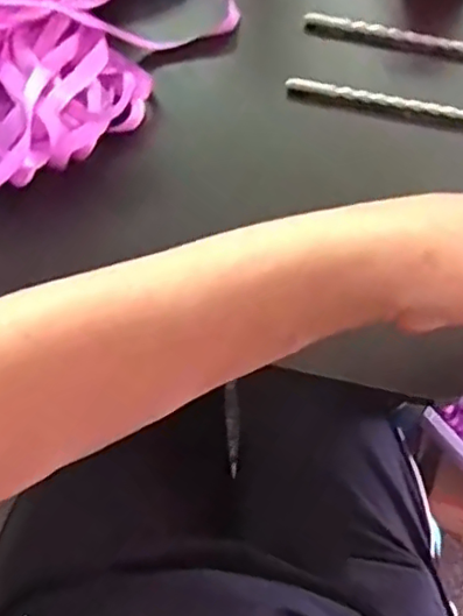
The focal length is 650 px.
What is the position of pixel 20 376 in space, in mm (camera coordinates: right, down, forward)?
(-74, 26, 247)

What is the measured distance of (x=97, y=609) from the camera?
495mm

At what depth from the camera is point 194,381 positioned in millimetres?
260

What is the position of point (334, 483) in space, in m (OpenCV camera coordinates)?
(0.087, 0.150, 0.529)

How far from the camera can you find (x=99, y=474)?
0.532m

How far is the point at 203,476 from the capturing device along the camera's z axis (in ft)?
1.716

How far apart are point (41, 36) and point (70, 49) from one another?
1.9 centimetres

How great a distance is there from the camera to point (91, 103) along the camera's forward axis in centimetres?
38.9

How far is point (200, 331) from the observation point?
0.235m

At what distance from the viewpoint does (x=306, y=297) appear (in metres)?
0.222

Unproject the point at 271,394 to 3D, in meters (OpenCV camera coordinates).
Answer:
(0.036, 0.076, 0.550)

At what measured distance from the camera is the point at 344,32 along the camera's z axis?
40.7cm

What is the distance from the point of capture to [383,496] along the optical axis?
526 mm
